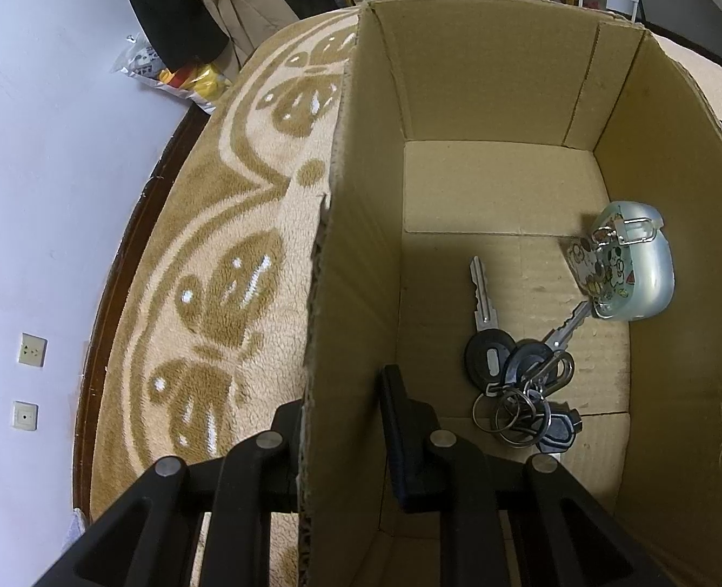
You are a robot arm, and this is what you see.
**Question:** How much distance separates the camera from the cartoon sticker at (620, 269)?
**Answer:** Roughly 12 centimetres

**Question:** From the viewpoint of this shot, is the spot at pixel (309, 457) under 3 centimetres away?
**Answer:** No

**Question:** Do you think the open cardboard box at (497, 78) or the spot at pixel (77, 255) is closer to the camera?
**Answer:** The open cardboard box at (497, 78)

**Question:** Determine whether the spot at pixel (561, 97) is positioned at a distance of less than 7 centimetres from the camera.
**Answer:** No

**Question:** What depth does the camera see the spot at pixel (624, 394) at?
**Answer:** Roughly 13 centimetres

**Question:** distance the spot at pixel (561, 97) and the cartoon sticker at (620, 269)
**Answer:** Roughly 10 centimetres

**Question:** What's nearer the camera in this picture, the spot at pixel (311, 495) or the spot at pixel (512, 444)?
**Answer:** The spot at pixel (311, 495)

**Question:** How far away does the spot at pixel (243, 408) sit from the point where this was shot?
**Answer:** Roughly 20 centimetres

